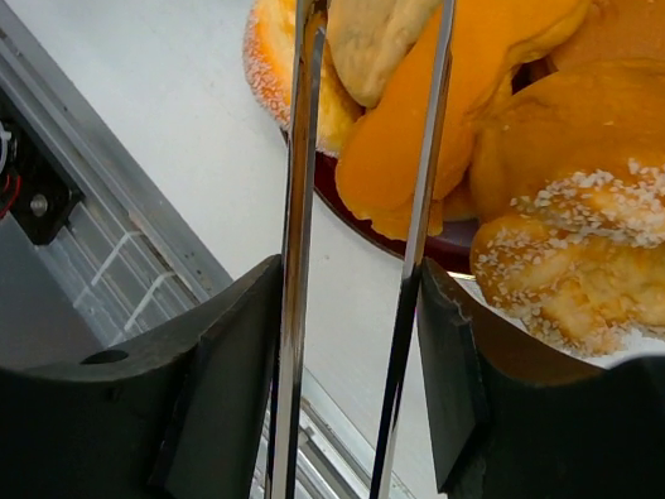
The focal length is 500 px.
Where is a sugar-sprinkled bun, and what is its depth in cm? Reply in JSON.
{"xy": [627, 209], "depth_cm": 16.0}
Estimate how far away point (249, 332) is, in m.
0.103
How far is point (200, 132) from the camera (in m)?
0.385
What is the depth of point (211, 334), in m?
0.087
